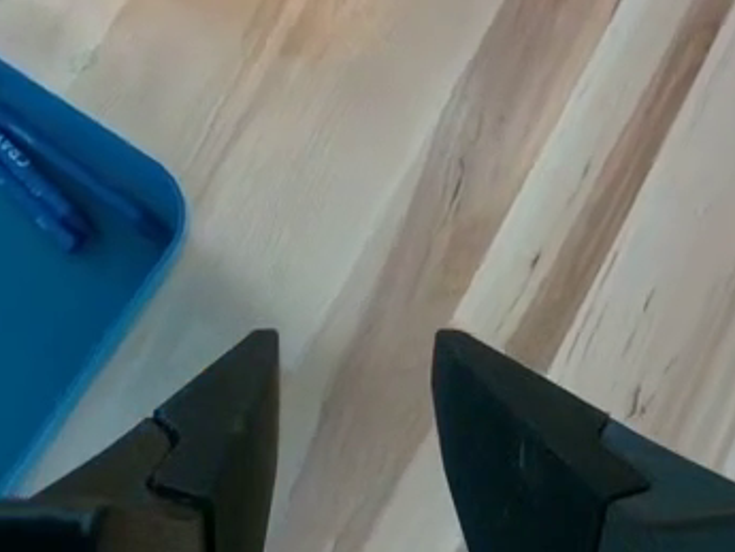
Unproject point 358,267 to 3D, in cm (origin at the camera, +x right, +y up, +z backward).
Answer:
(-0.4, 0.4, -27.5)

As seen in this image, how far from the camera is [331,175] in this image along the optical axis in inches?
10.89

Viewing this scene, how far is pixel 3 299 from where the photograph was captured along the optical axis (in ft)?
0.832

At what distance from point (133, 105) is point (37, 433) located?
132mm

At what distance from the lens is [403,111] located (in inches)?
11.15

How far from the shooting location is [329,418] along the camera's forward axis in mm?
269

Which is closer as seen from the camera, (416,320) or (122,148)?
(122,148)

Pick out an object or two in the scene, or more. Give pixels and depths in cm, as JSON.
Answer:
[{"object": "blue crayon", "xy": [13, 165], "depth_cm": 25.2}]

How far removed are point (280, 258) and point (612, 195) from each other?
5.51 inches

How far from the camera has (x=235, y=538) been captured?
66mm

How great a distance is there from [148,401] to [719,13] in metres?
0.291

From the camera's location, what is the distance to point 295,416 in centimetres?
26.7

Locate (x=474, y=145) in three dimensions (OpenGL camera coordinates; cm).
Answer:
(4.3, 5.4, -28.7)

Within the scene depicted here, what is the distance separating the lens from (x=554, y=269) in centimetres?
28.8

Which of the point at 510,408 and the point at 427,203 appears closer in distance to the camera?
the point at 510,408

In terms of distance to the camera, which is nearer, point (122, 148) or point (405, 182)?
point (122, 148)

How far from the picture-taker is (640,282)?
29.3 centimetres

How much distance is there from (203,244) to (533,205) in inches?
5.30
